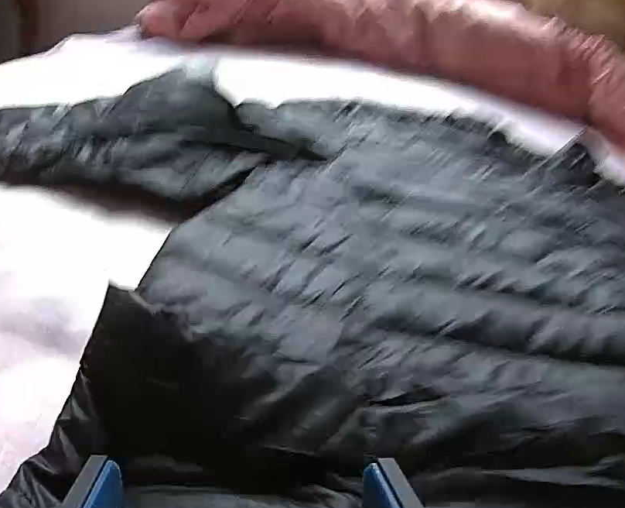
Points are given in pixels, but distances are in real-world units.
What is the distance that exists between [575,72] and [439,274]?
0.950 m

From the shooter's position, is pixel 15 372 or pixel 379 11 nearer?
pixel 15 372

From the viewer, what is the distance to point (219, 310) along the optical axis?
17.6 cm

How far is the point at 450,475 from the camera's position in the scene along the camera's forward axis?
0.453 ft

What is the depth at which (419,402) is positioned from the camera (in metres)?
0.160

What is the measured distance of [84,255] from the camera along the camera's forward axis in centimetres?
21.1

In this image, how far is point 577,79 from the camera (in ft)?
2.941

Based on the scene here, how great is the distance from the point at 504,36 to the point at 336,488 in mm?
1006

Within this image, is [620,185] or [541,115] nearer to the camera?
[620,185]

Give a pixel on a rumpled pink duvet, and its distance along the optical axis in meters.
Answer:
(433, 25), 0.871 meters

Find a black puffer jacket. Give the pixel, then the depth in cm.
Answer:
(433, 304), 21.3 cm

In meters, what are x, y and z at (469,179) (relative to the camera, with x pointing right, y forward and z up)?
(0.125, 0.364, 0.062)

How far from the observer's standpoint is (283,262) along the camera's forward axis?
8.50 inches

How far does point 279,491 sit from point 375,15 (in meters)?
0.934

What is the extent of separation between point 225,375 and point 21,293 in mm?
116

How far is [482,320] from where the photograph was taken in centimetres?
20.6

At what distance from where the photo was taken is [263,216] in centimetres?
25.1

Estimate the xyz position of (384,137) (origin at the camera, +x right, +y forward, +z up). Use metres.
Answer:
(0.063, 0.398, 0.100)

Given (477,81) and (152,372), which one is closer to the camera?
(152,372)
